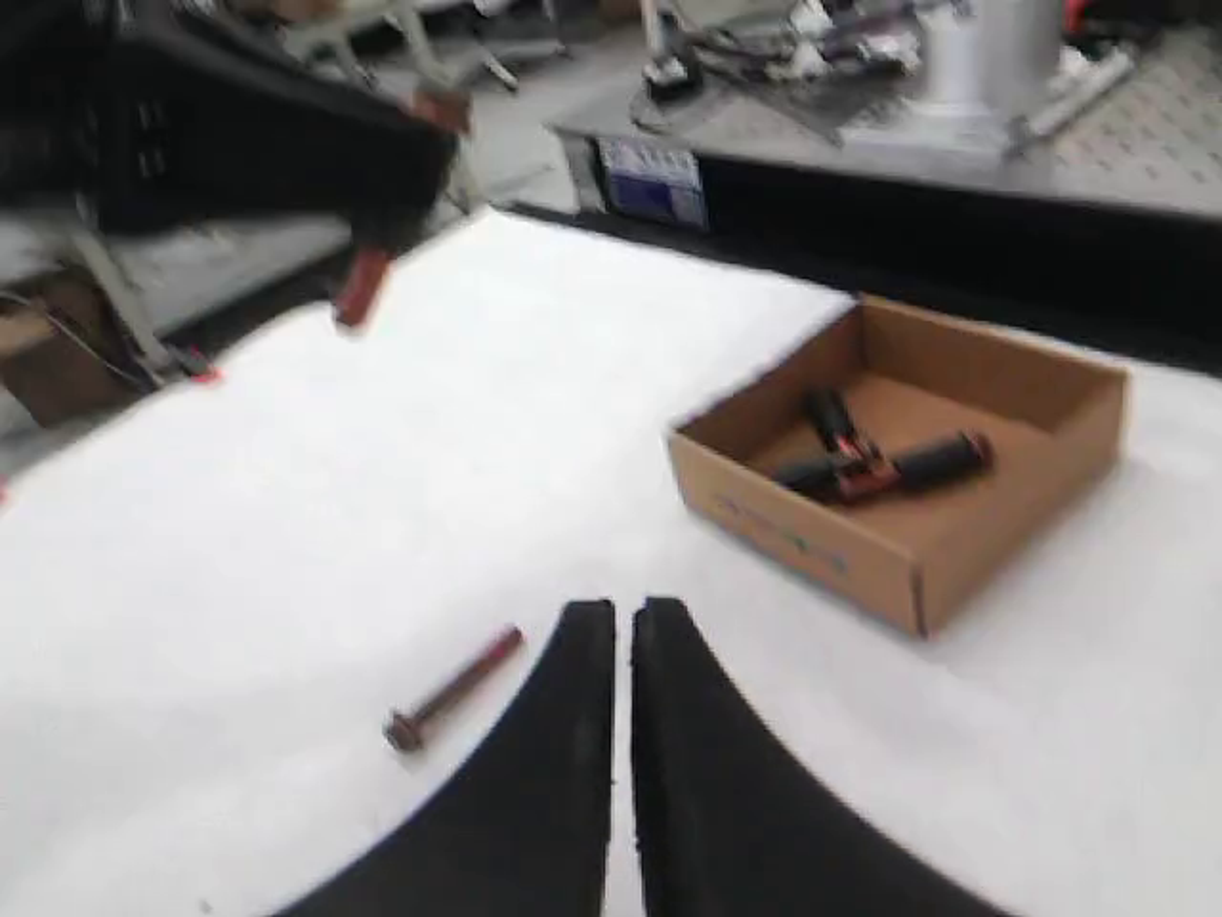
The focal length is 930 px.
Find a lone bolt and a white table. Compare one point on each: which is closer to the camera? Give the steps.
Lone bolt: at (453, 690), depth: about 41.8 cm
White table: at (289, 497), depth: about 58.2 cm
Comparison: 41.8 < 58.2
Closer to the camera: lone bolt
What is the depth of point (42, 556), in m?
0.595
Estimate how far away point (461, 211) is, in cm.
249.4
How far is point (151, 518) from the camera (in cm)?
59.9
